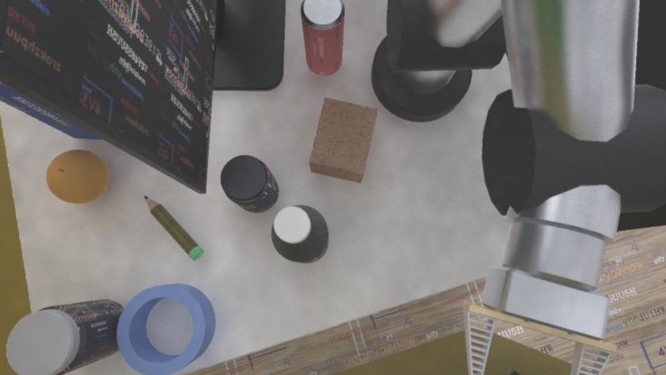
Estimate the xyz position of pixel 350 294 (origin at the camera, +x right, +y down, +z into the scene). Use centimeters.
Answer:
(2.4, 14.3, 57.1)

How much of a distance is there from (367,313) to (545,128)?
350 mm

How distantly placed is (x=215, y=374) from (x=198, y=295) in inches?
30.53

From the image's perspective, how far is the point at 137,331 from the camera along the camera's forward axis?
0.537 meters

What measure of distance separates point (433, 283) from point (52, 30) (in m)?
0.496

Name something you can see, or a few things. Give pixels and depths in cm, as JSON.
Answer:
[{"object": "jar", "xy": [63, 338], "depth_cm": 43.9}, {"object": "bottle", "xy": [296, 230], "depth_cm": 35.6}, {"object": "can", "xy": [323, 31], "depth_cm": 50.4}]

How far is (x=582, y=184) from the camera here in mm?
314

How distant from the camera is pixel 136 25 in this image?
33.1 cm

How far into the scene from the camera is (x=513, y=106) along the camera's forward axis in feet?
1.111

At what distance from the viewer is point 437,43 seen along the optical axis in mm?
447

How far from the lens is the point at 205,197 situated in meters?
0.594

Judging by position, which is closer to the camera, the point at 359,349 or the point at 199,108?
the point at 199,108

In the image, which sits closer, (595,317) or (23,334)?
(595,317)

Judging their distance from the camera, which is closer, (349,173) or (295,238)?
(295,238)

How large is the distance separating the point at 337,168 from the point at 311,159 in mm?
34

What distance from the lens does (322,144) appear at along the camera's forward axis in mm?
549

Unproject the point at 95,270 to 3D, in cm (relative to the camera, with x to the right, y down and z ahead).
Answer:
(-31.8, 11.2, 57.5)

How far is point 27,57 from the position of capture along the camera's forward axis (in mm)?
214
